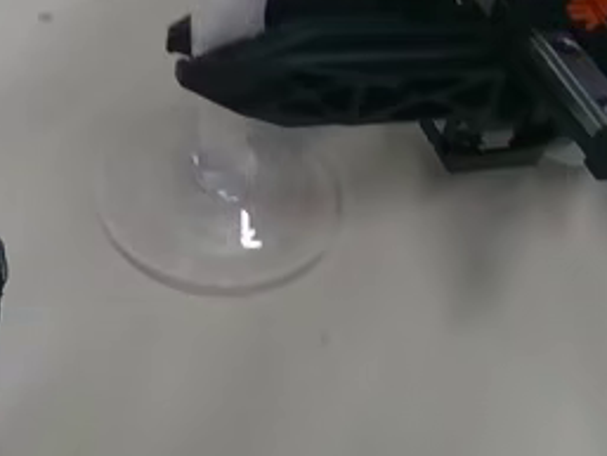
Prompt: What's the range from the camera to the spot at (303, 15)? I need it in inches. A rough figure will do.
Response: 8 in

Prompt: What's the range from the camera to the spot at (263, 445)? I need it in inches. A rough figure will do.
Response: 8 in

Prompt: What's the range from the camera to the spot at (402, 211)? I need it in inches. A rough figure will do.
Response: 10 in

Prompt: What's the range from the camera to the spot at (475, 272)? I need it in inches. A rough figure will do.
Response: 10 in

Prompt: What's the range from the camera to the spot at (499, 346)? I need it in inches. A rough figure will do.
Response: 9 in

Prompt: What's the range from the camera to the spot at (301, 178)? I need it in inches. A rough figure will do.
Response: 10 in

